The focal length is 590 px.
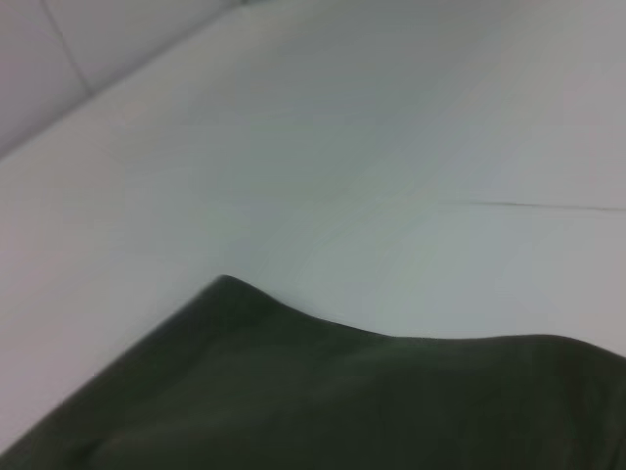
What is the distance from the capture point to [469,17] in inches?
28.34

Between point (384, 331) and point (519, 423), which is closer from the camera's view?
point (519, 423)

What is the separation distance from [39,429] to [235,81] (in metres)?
0.55

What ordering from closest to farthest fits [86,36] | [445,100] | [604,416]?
1. [604,416]
2. [445,100]
3. [86,36]

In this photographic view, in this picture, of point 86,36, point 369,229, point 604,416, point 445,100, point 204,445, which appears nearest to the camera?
point 604,416

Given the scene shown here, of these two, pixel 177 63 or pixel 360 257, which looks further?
pixel 177 63

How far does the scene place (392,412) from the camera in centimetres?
27.5

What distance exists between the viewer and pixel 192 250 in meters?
0.46

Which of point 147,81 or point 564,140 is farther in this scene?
point 147,81

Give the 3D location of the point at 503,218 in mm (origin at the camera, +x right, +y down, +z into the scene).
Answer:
(117, -12, 377)

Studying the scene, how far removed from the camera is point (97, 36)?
0.93 meters

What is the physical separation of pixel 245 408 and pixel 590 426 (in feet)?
0.53

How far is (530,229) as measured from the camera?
1.179 ft

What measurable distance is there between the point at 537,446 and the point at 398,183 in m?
0.24

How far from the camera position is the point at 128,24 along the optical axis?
97.3 cm

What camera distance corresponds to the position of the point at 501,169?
42.4 centimetres

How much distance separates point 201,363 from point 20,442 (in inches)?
4.29

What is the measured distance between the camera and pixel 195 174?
58.1 centimetres

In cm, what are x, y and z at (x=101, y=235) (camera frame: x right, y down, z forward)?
(-19.4, -0.1, 53.2)

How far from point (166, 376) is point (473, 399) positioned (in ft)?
0.58

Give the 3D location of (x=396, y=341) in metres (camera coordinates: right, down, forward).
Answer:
(0.041, 0.055, 0.314)

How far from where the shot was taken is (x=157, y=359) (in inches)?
14.24

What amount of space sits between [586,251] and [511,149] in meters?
0.14
